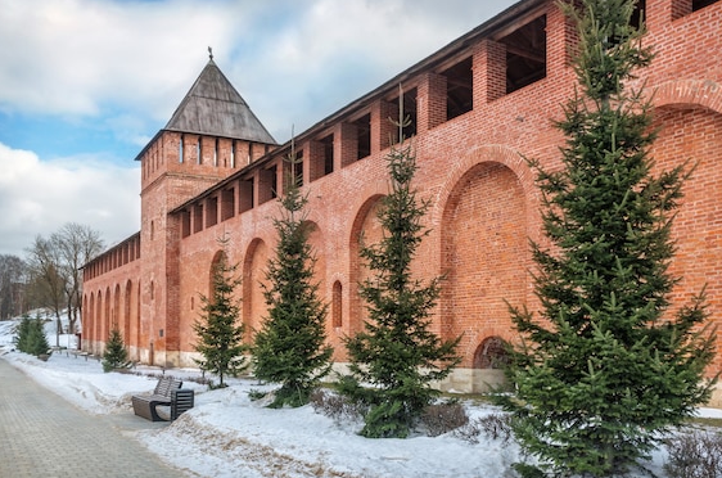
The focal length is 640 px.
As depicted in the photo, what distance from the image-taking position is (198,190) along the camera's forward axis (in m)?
33.5

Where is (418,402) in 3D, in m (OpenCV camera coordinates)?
(0.84, 2.39, 9.39)

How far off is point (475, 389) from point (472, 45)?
7.29 m

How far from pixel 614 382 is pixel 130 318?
40892mm

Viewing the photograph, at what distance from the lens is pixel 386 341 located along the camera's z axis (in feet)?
30.8

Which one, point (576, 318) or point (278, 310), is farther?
point (278, 310)

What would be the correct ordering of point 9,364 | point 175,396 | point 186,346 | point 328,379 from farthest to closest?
point 9,364, point 186,346, point 328,379, point 175,396

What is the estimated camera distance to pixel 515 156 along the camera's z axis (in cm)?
1244

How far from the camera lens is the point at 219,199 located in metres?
27.6

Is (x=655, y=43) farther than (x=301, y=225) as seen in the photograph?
No

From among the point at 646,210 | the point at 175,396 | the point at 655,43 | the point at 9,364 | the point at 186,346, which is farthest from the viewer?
the point at 9,364

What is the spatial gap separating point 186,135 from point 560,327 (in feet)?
98.3

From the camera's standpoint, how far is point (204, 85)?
1389 inches

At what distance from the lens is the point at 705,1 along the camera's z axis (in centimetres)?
1315

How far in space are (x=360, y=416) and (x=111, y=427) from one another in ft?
16.3

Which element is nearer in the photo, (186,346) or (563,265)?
(563,265)

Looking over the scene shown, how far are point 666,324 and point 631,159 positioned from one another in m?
1.59

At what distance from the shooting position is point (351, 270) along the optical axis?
59.2 feet

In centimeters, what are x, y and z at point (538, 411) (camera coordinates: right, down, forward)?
(169, 165, 609)

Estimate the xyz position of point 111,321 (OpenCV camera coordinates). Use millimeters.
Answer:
(-18501, 6141, 48190)

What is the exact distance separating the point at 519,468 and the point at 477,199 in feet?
27.0

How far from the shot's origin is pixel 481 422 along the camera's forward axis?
832 cm

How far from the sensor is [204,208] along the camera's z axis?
29.3 m
